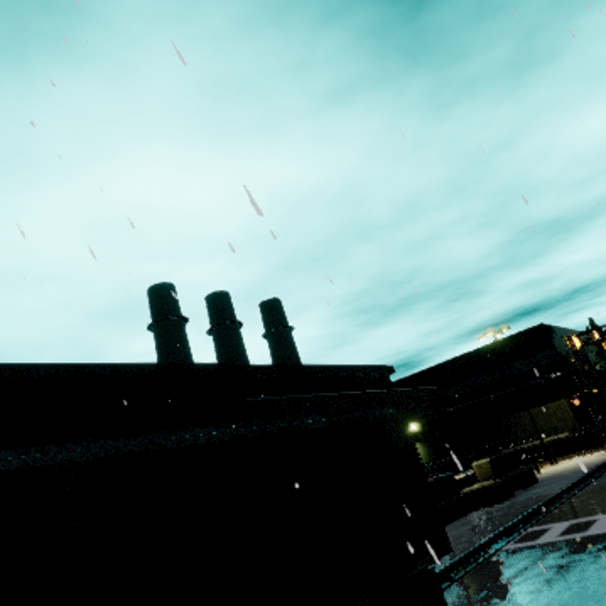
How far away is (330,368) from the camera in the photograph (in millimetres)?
40294

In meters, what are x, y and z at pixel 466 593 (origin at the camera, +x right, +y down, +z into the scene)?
(3.58, 6.47, 12.99)

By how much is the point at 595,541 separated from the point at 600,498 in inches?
298

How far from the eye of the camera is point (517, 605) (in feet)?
36.4

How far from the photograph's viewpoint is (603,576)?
1143 centimetres

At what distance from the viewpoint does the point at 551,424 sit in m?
45.9

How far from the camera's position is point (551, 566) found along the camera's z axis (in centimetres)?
1334

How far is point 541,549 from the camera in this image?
50.7 ft

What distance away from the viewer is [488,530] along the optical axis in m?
19.1

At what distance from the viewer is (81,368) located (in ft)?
80.4

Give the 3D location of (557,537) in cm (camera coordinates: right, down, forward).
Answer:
(706, 654, 1638)

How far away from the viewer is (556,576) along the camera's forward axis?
40.6 feet

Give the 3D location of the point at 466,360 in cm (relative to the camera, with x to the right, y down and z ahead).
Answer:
(1566, 539, 5494)
